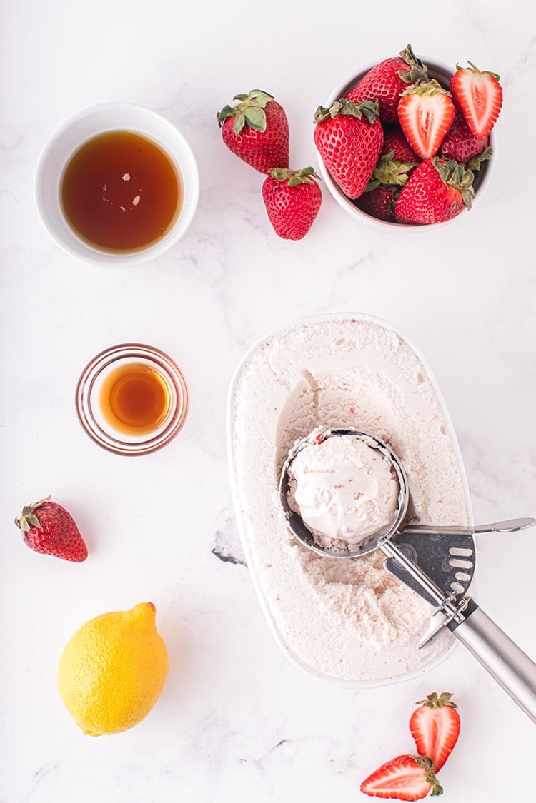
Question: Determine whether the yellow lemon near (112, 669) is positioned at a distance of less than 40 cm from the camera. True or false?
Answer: False.

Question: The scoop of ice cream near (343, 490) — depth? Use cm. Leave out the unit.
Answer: 59.9

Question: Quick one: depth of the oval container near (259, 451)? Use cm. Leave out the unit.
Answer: 61.1

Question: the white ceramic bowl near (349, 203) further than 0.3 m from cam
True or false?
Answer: True.

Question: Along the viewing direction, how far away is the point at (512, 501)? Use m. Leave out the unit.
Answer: 0.695

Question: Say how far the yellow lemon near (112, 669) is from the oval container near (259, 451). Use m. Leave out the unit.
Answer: 0.156

